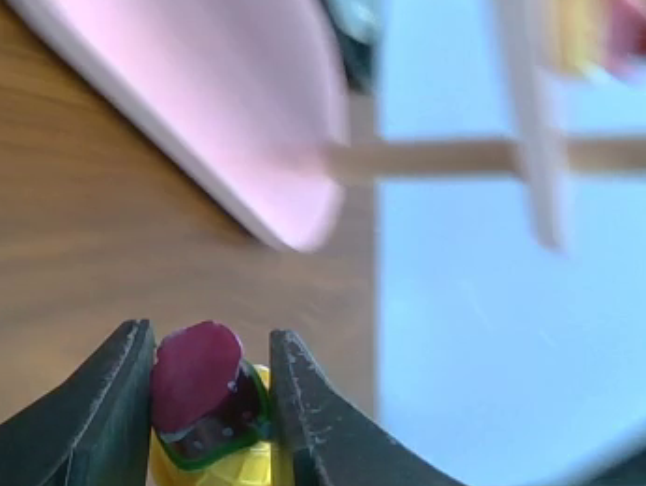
distance camera to the spot at (56, 421): 9 cm
further back: the spot at (368, 152) or the spot at (101, 307): The spot at (368, 152)
the spot at (286, 98) z-depth: 47 cm
the spot at (56, 393) depth: 10 cm
the spot at (30, 210) depth from viewpoint: 29 cm
the spot at (98, 384) depth: 10 cm
the spot at (56, 421) to the spot at (30, 210) straight line: 22 cm
